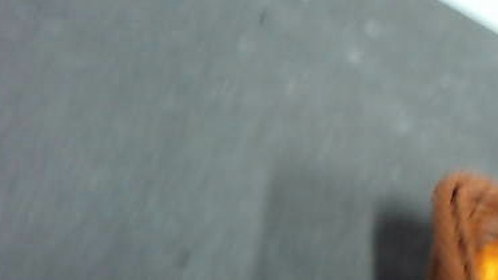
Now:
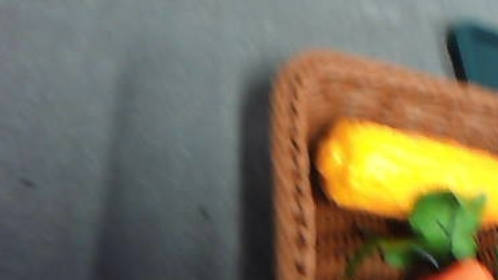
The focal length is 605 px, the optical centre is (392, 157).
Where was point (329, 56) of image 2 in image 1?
[479, 178]
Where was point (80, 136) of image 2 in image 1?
[231, 228]
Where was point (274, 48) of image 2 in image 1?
[400, 191]
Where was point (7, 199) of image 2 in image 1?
[159, 268]
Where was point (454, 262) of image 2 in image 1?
out of view
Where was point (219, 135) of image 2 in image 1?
[354, 254]
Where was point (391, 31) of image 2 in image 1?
out of view
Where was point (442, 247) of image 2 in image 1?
out of view
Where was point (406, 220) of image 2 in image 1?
out of view
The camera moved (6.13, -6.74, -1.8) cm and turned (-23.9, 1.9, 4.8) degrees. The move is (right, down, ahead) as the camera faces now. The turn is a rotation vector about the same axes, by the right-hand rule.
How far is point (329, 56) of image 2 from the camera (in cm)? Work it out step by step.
Same point in image 1: (479, 178)
Lens distortion: small
Corrected for the turn = (479, 178) rotated by (23.9, -1.9, -4.8) degrees = (455, -93)
Shift in y = -93 - 56 = -149 px
Pixels from centre = -93 - 157 = -250 px
Depth = (focal length * move down - pixels from centre * move ahead) / shift = (605 * (-6.74) - (-250) * (-1.8)) / (-149) = (-4077.7 - 450) / (-149) = -4527.7 / (-149) = 30.4 cm
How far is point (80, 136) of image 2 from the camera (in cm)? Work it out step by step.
Same point in image 1: (231, 228)
Lens distortion: small
Corrected for the turn = (231, 228) rotated by (23.9, -1.9, -4.8) degrees = (199, -15)
Shift in y = -15 - 136 = -151 px
Pixels from centre = -15 - 157 = -172 px
Depth = (focal length * move down - pixels from centre * move ahead) / shift = (605 * (-6.74) - (-172) * (-1.8)) / (-151) = (-4077.7 - 309.6) / (-151) = -4387.3 / (-151) = 29.1 cm
